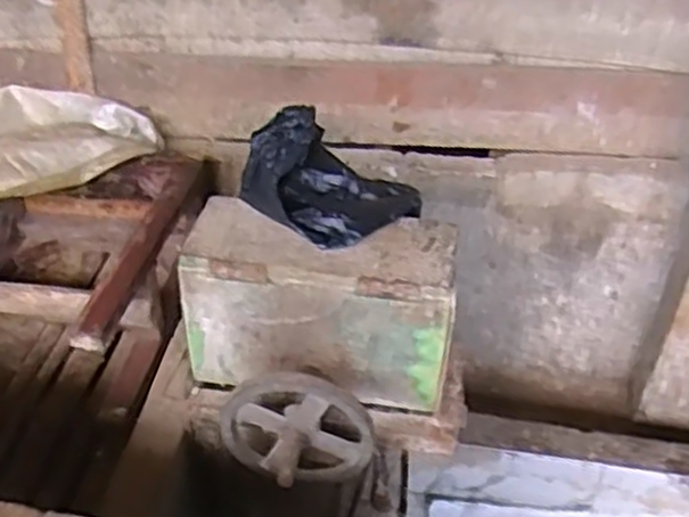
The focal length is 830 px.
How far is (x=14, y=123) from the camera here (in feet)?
5.98

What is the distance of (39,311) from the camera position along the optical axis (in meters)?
1.44

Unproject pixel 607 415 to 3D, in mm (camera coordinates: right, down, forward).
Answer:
(639, 380, 2021)

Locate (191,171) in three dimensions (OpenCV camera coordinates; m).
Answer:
(-0.299, -0.171, 1.619)

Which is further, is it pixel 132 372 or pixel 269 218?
pixel 132 372

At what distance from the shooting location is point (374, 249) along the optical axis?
1042mm

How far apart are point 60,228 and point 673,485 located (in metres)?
1.34

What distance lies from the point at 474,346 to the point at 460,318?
0.10 m

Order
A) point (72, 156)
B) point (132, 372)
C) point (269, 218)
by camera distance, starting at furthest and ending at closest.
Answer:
1. point (72, 156)
2. point (132, 372)
3. point (269, 218)

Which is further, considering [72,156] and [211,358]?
[72,156]

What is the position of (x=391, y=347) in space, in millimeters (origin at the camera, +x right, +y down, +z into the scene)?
(61, 117, 1083)

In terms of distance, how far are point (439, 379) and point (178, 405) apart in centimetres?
36.8

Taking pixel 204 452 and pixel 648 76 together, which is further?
pixel 648 76

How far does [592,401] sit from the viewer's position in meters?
2.04

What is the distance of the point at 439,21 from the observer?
1.66 meters

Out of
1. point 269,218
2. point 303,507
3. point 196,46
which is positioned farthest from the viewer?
point 196,46

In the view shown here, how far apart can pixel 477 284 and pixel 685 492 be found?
0.62 m

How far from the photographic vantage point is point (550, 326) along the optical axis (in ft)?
6.56

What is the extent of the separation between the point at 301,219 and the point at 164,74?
2.864 ft

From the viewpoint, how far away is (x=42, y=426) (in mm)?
1405

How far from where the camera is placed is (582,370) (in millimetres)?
2080

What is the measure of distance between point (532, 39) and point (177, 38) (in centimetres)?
72.9

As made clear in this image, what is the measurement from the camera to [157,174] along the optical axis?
157.8 centimetres
